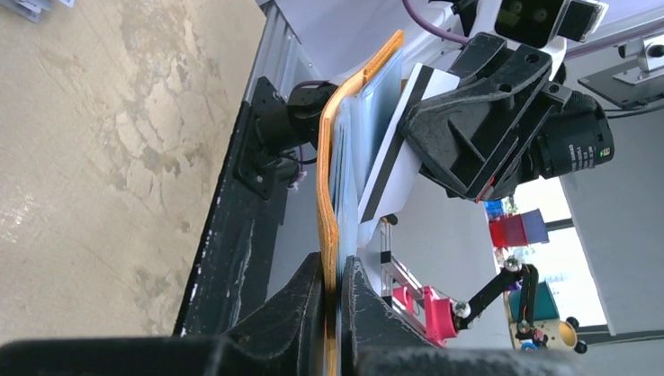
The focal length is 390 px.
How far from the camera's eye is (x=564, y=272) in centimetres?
244.0

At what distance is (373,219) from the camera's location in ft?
0.665

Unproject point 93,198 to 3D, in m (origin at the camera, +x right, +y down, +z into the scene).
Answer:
(-0.198, 0.009, 0.332)

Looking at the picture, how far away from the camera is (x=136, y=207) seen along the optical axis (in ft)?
1.206

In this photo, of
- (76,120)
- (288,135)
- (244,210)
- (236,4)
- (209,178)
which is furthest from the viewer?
(236,4)

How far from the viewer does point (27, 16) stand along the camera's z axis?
1.051 ft

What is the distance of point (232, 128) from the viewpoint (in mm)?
529

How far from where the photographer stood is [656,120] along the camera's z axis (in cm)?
262.0

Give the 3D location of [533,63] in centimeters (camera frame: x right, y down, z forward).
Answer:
(12.5, -7.7, 23.3)

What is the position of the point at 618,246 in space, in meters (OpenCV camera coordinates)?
(1.853, 0.380, 2.355)

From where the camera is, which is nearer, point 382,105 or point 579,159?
point 382,105

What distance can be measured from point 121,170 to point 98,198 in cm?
3.7

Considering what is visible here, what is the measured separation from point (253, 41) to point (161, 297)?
43.2 centimetres

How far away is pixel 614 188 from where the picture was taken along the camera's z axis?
8.324 feet

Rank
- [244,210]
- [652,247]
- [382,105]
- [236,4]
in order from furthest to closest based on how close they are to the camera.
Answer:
1. [652,247]
2. [236,4]
3. [244,210]
4. [382,105]

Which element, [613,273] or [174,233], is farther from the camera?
[613,273]

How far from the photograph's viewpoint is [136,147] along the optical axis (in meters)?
0.383

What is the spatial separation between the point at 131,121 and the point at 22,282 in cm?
17.2

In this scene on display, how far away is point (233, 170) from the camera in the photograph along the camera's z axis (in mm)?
501

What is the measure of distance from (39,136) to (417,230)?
2.756m

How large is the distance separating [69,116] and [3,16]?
79mm

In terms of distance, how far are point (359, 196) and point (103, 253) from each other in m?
0.252

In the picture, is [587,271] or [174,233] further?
[587,271]
